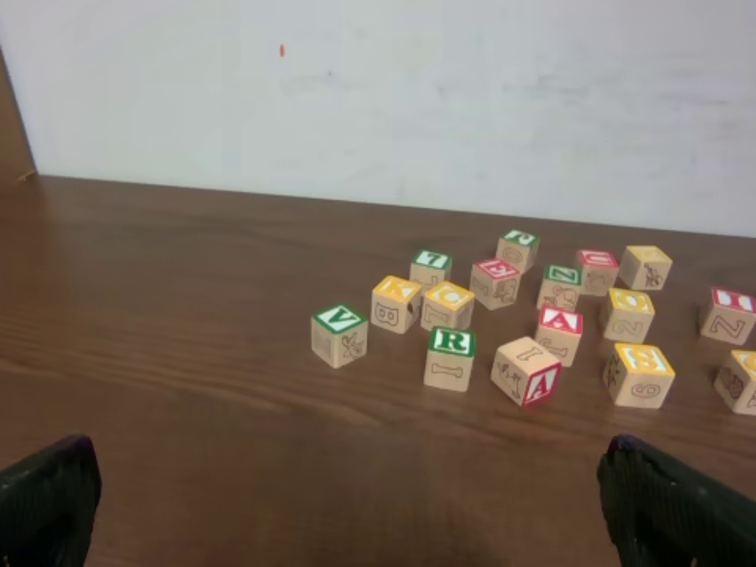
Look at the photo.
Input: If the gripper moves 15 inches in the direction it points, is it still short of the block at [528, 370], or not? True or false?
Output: false
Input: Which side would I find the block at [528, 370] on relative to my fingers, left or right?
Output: I'm going with right.
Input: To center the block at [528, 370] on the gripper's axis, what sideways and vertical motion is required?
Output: It's 4.5 inches to the right and 4.6 inches down.
